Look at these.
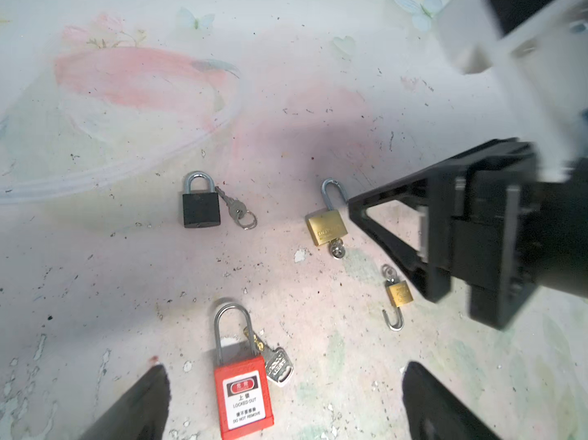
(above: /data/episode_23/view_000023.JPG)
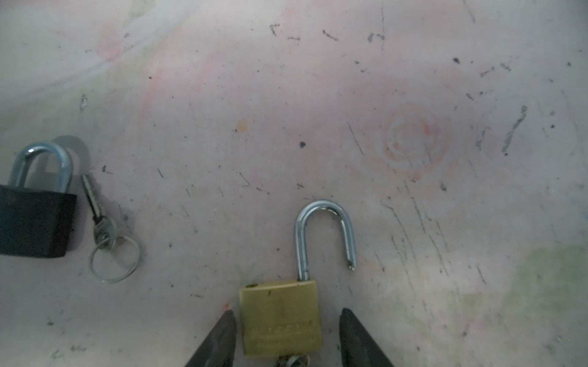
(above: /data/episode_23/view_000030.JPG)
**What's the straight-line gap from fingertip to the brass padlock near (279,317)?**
0.5cm

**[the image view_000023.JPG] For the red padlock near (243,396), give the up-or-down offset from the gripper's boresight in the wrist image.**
11.5cm down

